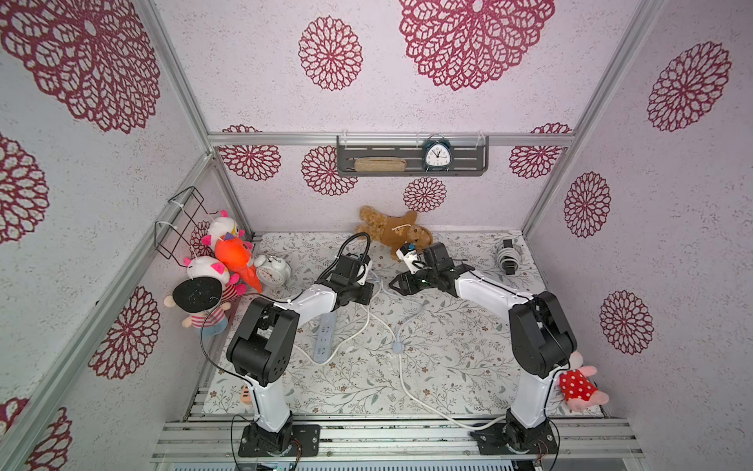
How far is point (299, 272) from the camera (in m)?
1.110
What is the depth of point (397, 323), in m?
0.973
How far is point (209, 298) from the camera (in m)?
0.792
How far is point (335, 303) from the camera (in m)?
0.700
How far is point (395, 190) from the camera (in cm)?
113.3
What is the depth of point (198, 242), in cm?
93.6
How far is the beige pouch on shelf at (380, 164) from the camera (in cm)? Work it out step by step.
Opposite edges: (354, 164), (406, 164)
Actual span ≈ 16.1 cm
Span in the image = 406 - 354 = 52 px
Focal length ≈ 290 px
Depth = focal length * actual span / span in the image = 290 * 16.1 / 52 = 89.8 cm
